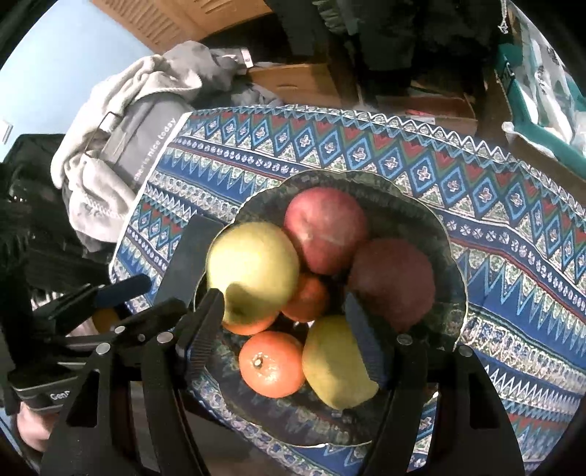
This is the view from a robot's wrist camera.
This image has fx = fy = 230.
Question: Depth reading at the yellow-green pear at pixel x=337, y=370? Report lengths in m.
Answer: 0.130 m

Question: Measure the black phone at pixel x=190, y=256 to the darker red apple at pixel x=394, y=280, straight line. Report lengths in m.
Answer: 0.263 m

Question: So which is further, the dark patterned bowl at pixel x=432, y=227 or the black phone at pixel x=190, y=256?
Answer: the black phone

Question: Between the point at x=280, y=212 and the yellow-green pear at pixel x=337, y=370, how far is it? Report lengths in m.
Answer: 0.150 m

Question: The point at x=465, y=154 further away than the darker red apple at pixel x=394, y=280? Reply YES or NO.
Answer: YES

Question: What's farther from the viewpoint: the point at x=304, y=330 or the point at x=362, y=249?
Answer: the point at x=304, y=330

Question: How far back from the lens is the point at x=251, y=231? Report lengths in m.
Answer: 0.153 m

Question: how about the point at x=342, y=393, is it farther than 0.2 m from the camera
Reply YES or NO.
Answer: NO

